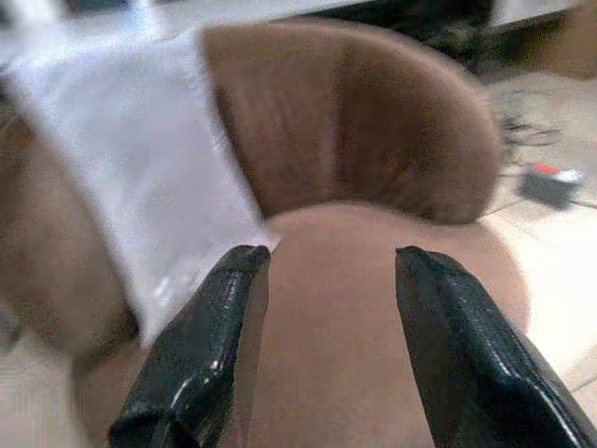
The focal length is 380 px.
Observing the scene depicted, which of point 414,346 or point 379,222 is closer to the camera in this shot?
point 414,346

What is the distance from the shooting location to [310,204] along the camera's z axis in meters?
0.82

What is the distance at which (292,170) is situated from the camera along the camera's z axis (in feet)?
2.55

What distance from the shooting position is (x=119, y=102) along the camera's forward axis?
0.48 metres

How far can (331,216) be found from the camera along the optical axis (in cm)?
80.1

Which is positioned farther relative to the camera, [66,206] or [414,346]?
[66,206]

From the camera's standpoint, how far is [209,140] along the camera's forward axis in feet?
1.88

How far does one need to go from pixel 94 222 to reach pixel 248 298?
1.757 feet

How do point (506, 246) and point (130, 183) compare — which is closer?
point (130, 183)

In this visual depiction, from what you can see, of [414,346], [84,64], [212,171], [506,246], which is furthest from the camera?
[506,246]

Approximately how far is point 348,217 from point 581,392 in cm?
65.1

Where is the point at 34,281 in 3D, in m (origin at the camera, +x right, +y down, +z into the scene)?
(-0.342, 0.071, 0.480)

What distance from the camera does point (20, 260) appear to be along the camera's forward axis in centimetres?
47.5

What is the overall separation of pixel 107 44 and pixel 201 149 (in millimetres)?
176

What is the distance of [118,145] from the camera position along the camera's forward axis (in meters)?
0.49

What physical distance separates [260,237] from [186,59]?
30.5cm

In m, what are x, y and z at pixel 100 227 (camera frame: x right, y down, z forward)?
(-0.284, 0.002, 0.527)

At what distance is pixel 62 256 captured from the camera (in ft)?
1.63

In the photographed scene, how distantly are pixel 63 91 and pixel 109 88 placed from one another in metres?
0.05

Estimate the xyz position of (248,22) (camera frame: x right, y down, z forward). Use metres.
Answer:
(-0.107, -0.397, 0.737)

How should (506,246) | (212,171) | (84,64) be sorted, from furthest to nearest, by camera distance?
(506,246) → (212,171) → (84,64)

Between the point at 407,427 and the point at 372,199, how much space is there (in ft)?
1.52

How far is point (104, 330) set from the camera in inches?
21.39
